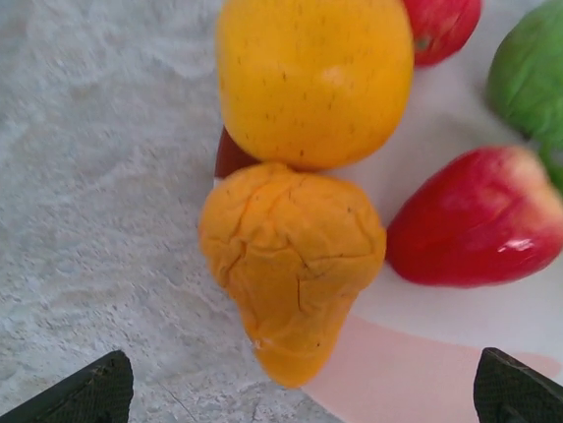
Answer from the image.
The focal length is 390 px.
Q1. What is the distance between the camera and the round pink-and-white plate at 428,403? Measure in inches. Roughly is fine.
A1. Its depth is about 7 inches.

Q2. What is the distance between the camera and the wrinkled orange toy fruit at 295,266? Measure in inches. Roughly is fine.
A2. Its depth is about 5 inches.

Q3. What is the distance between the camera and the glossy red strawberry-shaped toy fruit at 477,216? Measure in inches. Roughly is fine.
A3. Its depth is about 6 inches.

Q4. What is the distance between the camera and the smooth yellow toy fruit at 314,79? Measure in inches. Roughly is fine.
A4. Its depth is about 5 inches.

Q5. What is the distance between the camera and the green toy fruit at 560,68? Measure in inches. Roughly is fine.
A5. Its depth is about 6 inches.

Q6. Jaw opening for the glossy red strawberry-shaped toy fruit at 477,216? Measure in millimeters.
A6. 70 millimeters or so.

